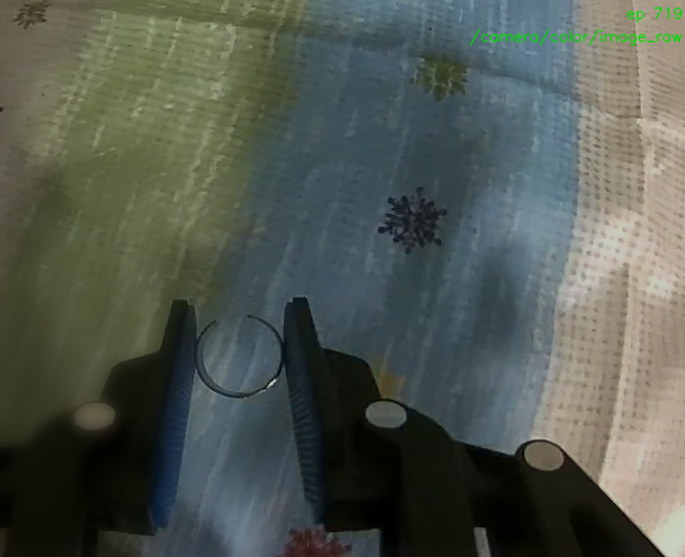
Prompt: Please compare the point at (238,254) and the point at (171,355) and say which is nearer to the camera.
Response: The point at (171,355).

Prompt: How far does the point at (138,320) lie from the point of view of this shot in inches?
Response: 6.8 in.

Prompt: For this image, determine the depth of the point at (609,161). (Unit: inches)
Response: 7.3 in.

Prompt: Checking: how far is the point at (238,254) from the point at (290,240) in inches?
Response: 0.7 in.

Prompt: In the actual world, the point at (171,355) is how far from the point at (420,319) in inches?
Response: 3.8 in.

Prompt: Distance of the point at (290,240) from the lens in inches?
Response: 7.1 in.

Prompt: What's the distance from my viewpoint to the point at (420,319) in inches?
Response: 6.9 in.

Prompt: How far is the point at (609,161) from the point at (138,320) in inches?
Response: 7.4 in.

